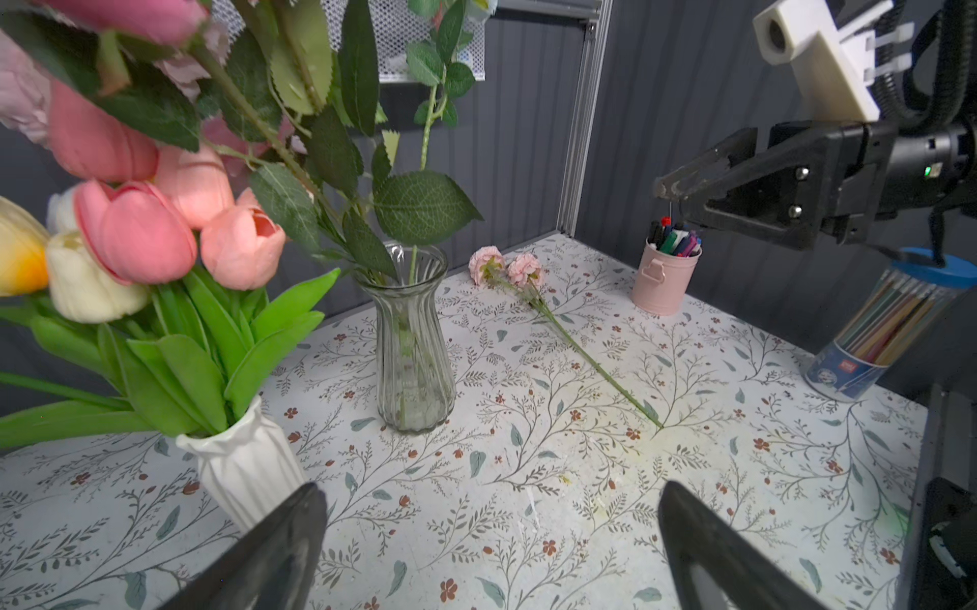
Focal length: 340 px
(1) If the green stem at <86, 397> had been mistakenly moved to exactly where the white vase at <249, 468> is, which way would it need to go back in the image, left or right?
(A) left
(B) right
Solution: (A) left
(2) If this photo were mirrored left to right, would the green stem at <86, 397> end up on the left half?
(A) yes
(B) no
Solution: (B) no
